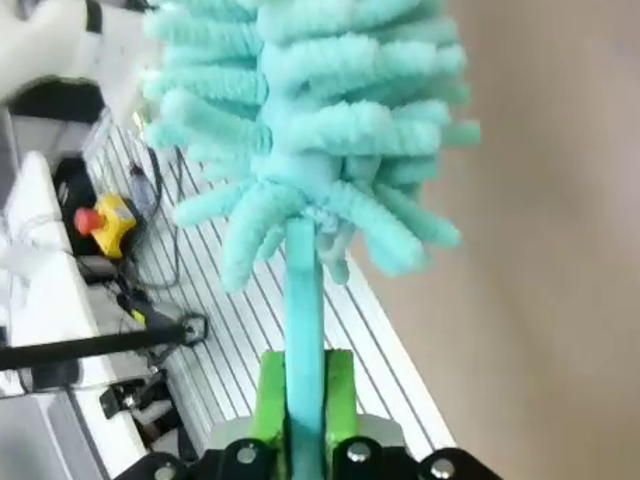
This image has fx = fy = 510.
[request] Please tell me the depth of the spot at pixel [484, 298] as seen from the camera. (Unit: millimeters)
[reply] 352 millimeters
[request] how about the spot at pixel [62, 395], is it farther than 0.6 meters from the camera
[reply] yep
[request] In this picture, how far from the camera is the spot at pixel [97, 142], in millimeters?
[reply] 924 millimeters
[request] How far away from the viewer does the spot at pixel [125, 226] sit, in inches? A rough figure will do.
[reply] 32 inches
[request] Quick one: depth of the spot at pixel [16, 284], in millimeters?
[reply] 957 millimeters
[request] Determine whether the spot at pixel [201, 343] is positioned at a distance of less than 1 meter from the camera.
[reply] yep
